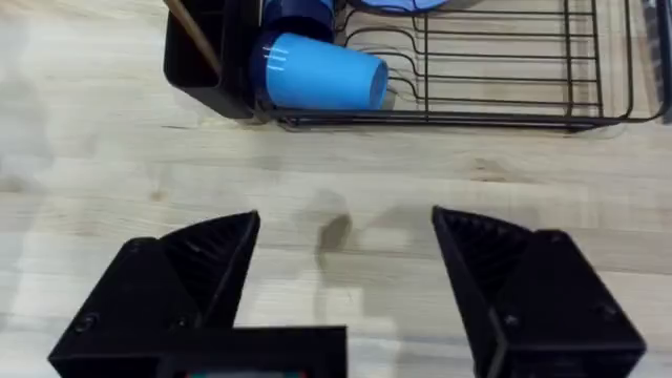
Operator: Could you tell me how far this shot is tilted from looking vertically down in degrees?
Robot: 8
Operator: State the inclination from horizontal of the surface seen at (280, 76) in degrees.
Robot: 29
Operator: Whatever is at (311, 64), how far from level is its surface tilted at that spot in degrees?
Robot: 10
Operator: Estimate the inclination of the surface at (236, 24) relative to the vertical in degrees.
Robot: 9
